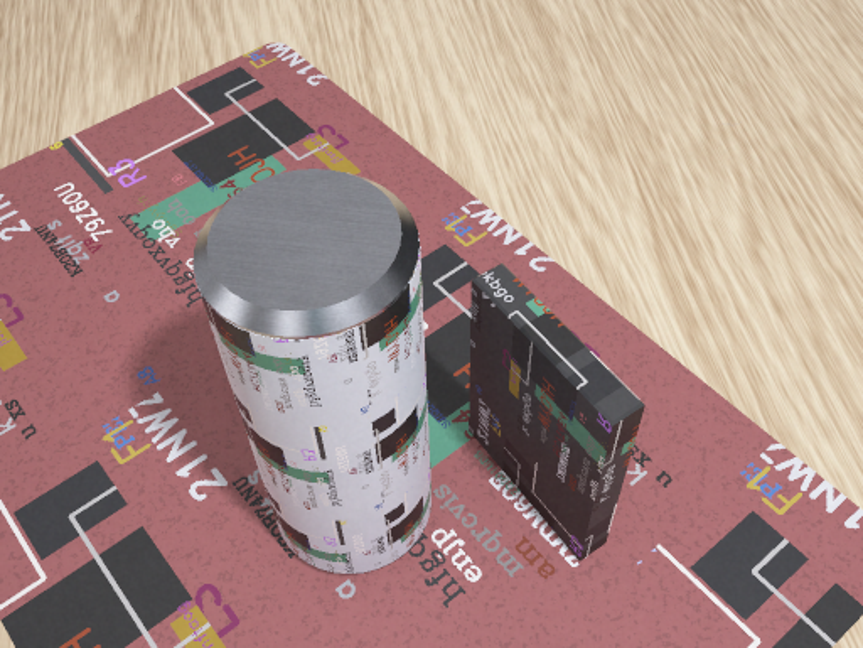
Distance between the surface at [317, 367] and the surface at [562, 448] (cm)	9.4 cm
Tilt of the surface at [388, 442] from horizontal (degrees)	90 degrees
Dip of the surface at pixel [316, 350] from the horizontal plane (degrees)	90 degrees
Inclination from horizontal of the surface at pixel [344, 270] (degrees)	0 degrees
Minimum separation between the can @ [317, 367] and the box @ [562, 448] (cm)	2.3 cm
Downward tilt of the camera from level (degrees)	52 degrees
